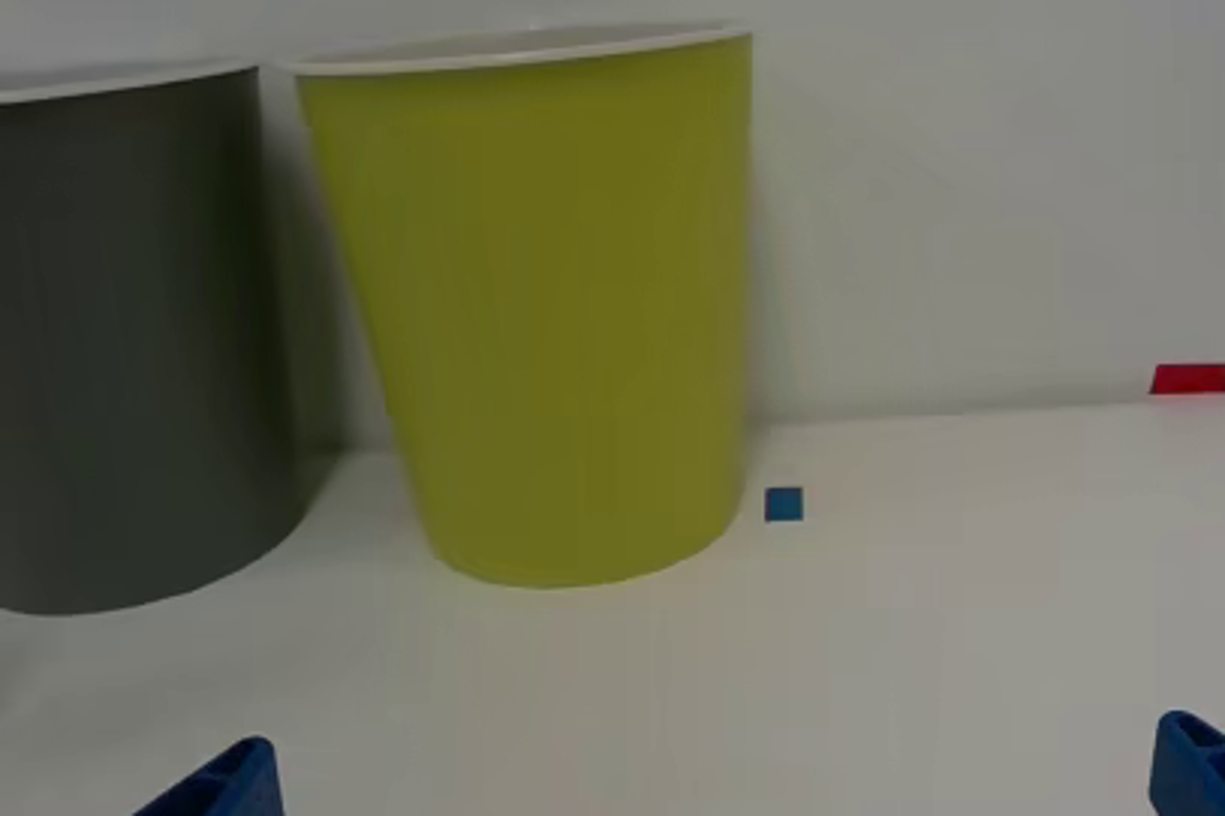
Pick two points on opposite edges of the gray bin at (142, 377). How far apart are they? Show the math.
Actual size ≈ 23.3 cm
Edge pixels: (150, 70), (150, 597)
Apparent size = 597 - 70 = 527 px
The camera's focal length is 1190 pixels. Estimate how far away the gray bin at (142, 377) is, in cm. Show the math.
Depth = focal length · actual size / apparent size = 1190 · 23.3 / 527 = 52.6 cm
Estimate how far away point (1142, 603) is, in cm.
48.1
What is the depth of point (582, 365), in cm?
48.2
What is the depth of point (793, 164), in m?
0.63
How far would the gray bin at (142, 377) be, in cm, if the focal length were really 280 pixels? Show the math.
Depth = focal length · actual size / apparent size = 280 · 23.3 / 527 = 12.4 cm
